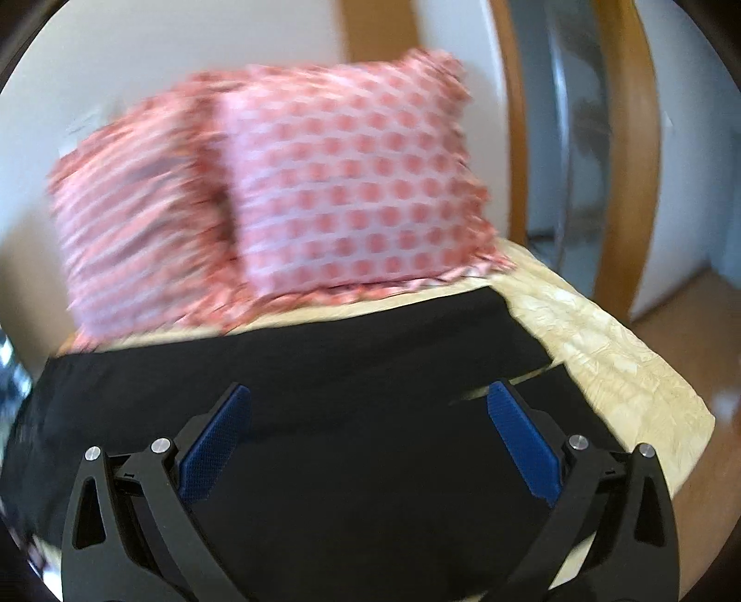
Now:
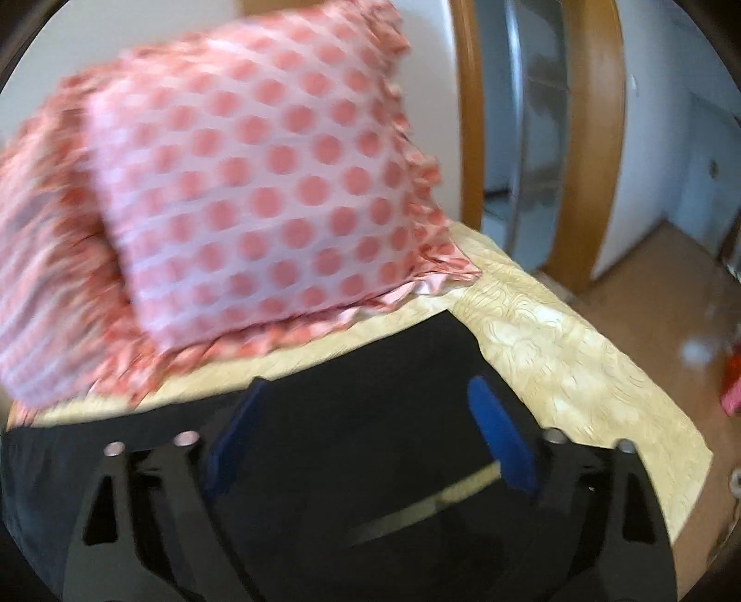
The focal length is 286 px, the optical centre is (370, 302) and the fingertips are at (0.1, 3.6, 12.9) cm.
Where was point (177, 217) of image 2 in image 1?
[303, 191]
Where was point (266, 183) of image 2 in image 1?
[371, 180]
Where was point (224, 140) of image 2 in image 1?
[344, 146]
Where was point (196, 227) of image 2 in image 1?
[316, 201]
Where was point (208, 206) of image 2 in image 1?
[327, 188]
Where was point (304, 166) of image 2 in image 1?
[397, 172]
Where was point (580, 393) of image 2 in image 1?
[586, 345]
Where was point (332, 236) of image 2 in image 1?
[412, 223]
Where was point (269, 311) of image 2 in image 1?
[359, 272]
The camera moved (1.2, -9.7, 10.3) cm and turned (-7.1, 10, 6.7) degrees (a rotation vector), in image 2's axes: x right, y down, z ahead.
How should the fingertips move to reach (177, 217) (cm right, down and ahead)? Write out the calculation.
Same point in image 1: (303, 191)
Lens distortion: too large to triangulate
Estimated depth ≈ 20.9 cm
Right of the camera ≈ -17.5 cm
Down from the camera ≈ -7.7 cm
Offset = (right, down, depth) − fingertips = (-17.5, -7.7, 20.9) − (0.1, 3.6, 12.9) = (-17.6, -11.3, 8.0) cm
Is that point where the fingertips would close? no
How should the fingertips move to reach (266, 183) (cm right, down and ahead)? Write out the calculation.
Same point in image 1: (371, 180)
Lens distortion: noticeable, but triangulation still works here
Without the rotation = (371, 180) rotated by (7.1, -10, -6.7) degrees = (301, 136)
Shift in y = 136 − 183 = -47 px
Pixels from centre = 136 − 302 = -166 px
Depth = (focal length × move down − pixels from centre × move ahead) / shift = (286 × (-9.7) − (-166) × 10.3) / (-47) = (-2774.2 − (-1709.8)) / (-47) = -1064.4 / (-47) = 22.6 cm
Right of the camera ≈ -9.1 cm
Down from the camera ≈ -10.5 cm
Offset = (right, down, depth) − fingertips = (-9.1, -10.5, 22.6) − (0.1, 3.6, 12.9) = (-9.2, -14.1, 9.7) cm
Is that point where the fingertips would close? no
